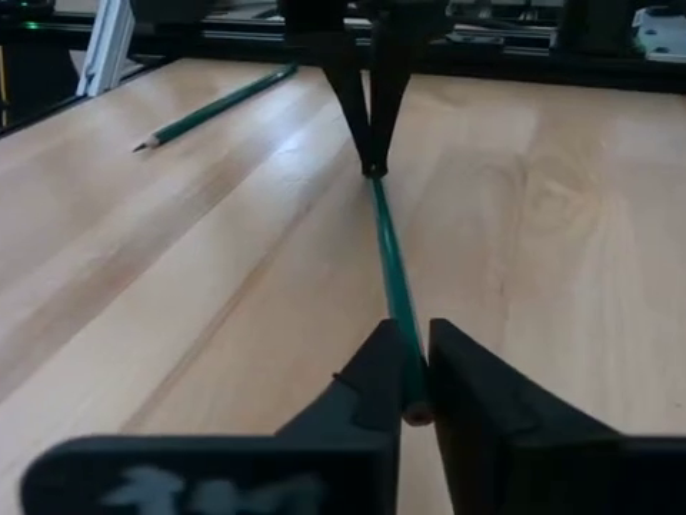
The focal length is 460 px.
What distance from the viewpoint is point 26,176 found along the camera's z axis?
0.262 m

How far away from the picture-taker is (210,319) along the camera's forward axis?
6.51 inches

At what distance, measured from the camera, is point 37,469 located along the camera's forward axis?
0.123 feet

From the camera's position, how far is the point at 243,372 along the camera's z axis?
5.73 inches

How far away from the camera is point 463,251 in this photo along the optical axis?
0.186 meters

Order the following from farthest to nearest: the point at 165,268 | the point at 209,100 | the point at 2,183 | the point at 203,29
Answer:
the point at 203,29
the point at 209,100
the point at 2,183
the point at 165,268

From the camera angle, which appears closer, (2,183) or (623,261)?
(623,261)

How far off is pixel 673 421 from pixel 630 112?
0.768ft

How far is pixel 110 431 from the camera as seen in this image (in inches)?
5.22

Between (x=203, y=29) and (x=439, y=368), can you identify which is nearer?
(x=439, y=368)

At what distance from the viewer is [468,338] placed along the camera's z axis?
0.092 m

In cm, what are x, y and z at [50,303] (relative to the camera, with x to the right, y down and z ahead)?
(-10.8, 1.7, 17.7)

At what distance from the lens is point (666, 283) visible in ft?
0.535

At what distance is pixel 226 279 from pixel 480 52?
0.271 metres

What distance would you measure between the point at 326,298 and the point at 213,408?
5.4 cm

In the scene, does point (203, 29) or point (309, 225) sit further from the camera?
point (203, 29)

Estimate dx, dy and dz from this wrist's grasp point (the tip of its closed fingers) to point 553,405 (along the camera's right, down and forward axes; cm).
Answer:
(1.3, 0.2, -4.4)

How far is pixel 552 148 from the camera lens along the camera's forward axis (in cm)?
25.3

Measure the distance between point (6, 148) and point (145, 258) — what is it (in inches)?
6.73

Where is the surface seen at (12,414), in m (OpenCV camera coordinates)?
(-0.097, 0.046, 0.140)

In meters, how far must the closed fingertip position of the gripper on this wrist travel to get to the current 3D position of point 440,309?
0.056

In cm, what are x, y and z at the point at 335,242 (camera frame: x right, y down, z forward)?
(-0.3, -0.6, 19.6)

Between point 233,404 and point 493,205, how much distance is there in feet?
0.467

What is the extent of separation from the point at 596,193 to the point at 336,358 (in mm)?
152

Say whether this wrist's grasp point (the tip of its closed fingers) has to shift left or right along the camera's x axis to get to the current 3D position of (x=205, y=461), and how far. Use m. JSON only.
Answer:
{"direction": "left", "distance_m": 0.027}

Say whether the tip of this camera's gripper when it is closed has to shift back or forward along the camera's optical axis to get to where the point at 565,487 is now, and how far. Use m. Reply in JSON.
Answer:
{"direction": "back", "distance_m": 0.066}

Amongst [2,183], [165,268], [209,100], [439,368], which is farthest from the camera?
[209,100]
